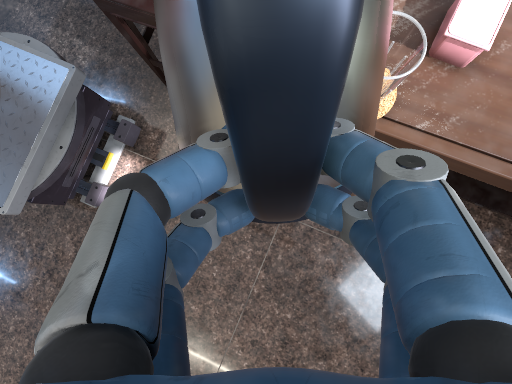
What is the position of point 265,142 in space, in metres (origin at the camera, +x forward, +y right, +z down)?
(0.079, 0.003, -0.013)

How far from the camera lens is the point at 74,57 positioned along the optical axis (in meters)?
1.039

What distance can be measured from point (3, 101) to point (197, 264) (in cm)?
89.5

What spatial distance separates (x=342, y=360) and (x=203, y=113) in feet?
3.000

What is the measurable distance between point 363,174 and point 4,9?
1.543 metres

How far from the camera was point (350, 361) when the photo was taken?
850 millimetres

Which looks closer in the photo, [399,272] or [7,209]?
[399,272]

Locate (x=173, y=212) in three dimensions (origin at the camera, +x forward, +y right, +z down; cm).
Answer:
(8.9, -2.5, 0.6)

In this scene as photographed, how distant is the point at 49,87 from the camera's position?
2.361ft

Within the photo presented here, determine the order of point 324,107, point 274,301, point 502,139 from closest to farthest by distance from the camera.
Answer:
point 324,107, point 502,139, point 274,301

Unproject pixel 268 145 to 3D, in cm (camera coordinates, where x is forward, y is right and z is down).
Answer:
(8.0, 0.3, -1.3)

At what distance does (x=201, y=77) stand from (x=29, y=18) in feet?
4.432

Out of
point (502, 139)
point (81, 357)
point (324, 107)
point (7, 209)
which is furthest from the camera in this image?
point (7, 209)

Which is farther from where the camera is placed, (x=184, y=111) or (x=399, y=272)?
(x=184, y=111)

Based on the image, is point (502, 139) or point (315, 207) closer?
point (315, 207)

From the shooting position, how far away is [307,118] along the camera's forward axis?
0.072 m

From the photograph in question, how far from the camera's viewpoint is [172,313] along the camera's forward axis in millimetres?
91

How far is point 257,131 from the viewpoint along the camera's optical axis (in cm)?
7.6

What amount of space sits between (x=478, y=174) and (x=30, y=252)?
1.240m

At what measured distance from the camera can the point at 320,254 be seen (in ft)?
2.914

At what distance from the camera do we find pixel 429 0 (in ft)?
1.509

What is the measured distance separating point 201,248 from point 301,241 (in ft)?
2.642

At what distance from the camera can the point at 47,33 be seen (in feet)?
3.476
